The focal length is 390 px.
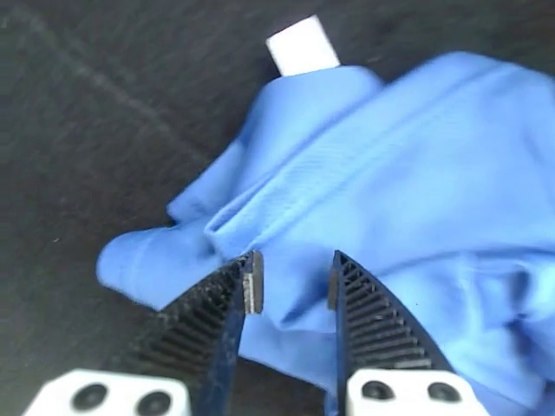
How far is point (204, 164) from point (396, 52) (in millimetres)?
84

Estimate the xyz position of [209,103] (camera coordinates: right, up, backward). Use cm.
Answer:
(-2.5, 3.8, -15.2)

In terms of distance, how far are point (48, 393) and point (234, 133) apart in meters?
0.106

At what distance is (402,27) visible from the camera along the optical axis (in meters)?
0.141

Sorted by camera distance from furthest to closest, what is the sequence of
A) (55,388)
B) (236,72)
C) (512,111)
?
(236,72) > (512,111) > (55,388)

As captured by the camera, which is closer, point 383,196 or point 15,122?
point 383,196

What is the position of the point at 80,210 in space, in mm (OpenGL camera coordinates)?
(-81, -3, -167)

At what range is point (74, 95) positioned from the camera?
0.502 feet

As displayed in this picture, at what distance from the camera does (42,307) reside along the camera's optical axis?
0.596ft

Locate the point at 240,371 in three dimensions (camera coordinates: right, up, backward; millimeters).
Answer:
(-16, -81, -188)

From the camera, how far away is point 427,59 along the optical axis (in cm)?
14.4

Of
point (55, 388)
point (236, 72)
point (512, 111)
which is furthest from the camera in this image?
point (236, 72)

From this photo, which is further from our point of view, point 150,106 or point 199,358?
point 150,106

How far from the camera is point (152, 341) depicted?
90mm

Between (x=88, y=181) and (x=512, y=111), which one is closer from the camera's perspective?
(x=512, y=111)

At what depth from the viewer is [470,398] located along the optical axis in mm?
74

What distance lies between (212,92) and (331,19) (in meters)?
0.051

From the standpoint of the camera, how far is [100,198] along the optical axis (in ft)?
0.541

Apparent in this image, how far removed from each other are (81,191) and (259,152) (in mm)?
83

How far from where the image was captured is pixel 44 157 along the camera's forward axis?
0.161m

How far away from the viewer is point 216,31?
0.473ft

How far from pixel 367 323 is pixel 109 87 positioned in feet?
0.412
